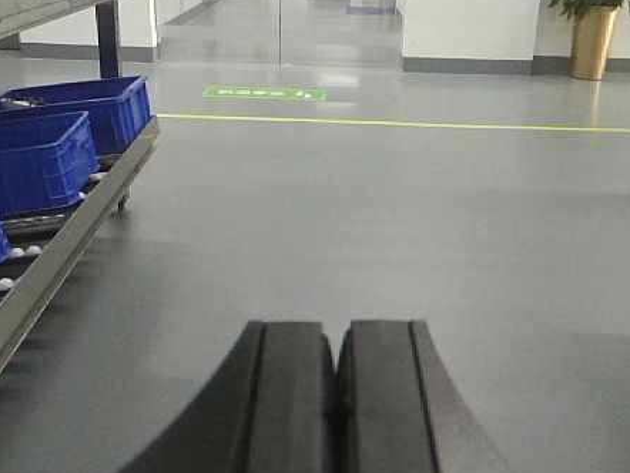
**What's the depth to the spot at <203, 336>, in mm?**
Roughly 1833 mm.

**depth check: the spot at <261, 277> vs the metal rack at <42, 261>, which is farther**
The spot at <261, 277>, by depth.

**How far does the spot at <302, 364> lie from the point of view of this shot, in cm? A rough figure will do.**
10 cm or so.

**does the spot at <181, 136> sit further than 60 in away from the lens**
Yep.

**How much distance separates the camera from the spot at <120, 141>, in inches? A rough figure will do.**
82 in from the camera.

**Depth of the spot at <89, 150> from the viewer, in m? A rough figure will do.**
Its depth is about 1.89 m.

